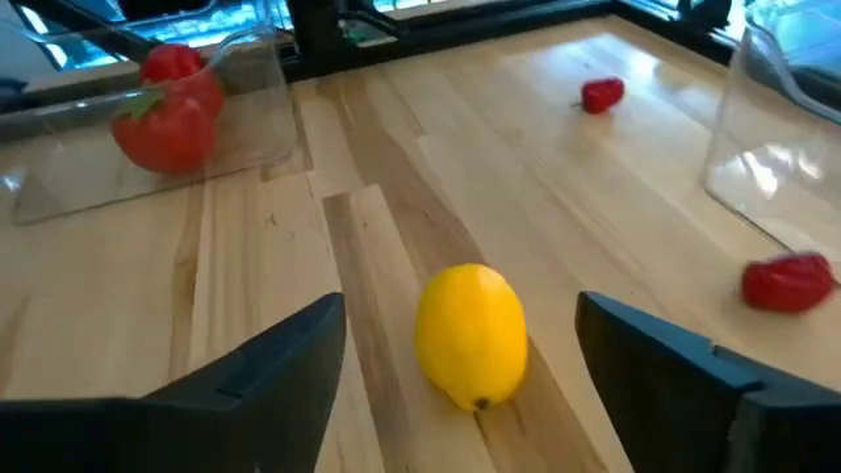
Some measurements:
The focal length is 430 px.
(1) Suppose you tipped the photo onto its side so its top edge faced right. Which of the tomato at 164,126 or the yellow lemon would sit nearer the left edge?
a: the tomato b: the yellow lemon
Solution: b
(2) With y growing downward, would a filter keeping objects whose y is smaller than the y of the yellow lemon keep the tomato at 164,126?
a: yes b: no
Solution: a
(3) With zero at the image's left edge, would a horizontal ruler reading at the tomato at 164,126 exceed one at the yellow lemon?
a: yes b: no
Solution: b
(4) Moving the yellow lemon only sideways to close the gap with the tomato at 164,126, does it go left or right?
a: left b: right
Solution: a
